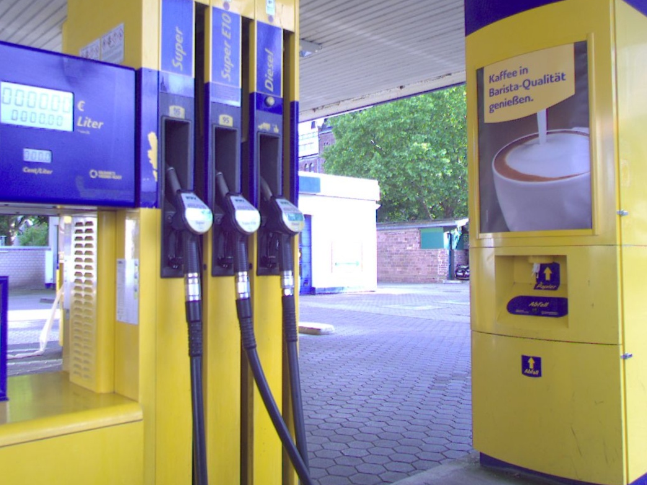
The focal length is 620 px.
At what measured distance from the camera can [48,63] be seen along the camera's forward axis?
4.06 ft

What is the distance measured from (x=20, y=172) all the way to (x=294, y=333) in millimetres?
9898

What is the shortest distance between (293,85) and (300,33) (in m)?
0.14

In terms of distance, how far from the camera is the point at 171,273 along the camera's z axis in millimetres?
20306

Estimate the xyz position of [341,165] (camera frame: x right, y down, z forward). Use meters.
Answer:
(1.09, -4.89, 40.72)

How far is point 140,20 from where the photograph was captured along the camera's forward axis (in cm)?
162

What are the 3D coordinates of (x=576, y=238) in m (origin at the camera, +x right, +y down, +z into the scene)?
(1.35, -0.03, 3.51)

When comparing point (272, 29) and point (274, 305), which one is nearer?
point (272, 29)

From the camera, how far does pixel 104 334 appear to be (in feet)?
27.7

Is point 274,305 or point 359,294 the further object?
point 359,294

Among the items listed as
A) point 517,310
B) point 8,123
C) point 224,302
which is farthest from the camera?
point 517,310

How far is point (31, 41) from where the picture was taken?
1367 mm

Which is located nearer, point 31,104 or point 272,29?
point 31,104

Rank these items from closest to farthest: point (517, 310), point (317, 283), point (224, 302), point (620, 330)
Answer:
point (224, 302)
point (620, 330)
point (517, 310)
point (317, 283)

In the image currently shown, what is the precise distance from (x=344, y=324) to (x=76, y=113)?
39.2 ft

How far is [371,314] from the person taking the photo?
15.9 m

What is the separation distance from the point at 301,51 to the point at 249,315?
897 centimetres

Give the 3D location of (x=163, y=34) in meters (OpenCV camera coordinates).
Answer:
(-0.53, -0.66, 1.98)

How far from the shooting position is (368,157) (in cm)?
3966

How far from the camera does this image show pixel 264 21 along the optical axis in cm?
162

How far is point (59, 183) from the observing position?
1443mm

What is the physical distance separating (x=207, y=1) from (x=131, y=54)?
8.6 inches

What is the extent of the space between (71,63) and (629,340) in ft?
40.7
